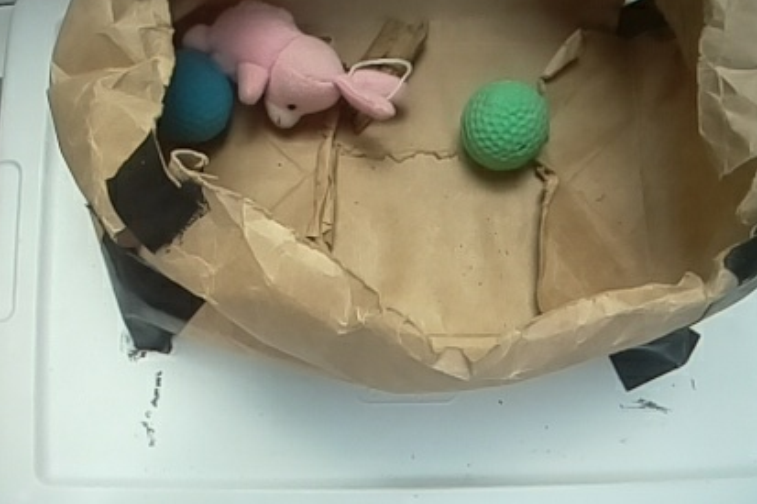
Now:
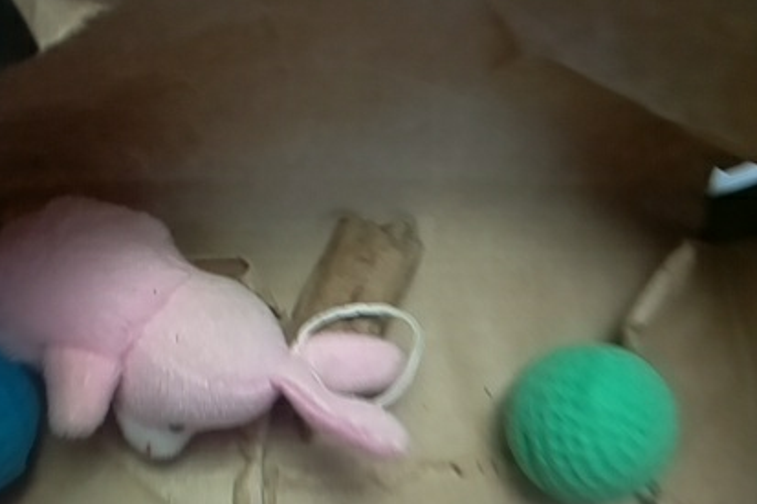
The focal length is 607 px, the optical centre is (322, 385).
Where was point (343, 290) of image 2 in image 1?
[379, 53]
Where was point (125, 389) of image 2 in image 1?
[270, 85]
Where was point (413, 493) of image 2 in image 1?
[410, 165]
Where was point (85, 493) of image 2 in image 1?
[248, 149]
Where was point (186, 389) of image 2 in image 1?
[295, 80]
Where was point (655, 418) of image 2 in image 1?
[526, 111]
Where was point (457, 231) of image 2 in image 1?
[455, 29]
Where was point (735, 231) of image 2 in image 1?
[634, 29]
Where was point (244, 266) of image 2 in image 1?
[329, 39]
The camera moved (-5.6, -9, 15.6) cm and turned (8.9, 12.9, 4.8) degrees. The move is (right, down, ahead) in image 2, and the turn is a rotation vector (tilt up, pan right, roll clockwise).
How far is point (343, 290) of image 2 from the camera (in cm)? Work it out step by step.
In image 1: (379, 53)
Lens distortion: too large to triangulate
Estimated depth: about 15.1 cm
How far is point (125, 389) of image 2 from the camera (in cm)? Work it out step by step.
In image 1: (270, 85)
Lens distortion: small
With the camera's turn undone = (270, 85) rotated by (-8.9, -12.9, -4.8) degrees = (114, 194)
Shift in y = 194 - 389 = -195 px
Pixels from centre = 194 - 385 = -191 px
Depth = (focal length * move down - pixels from centre * move ahead) / shift = (607 * (-9) - (-191) * 15.6) / (-195) = (-5463 - (-2979.6)) / (-195) = -2483.4 / (-195) = 12.7 cm
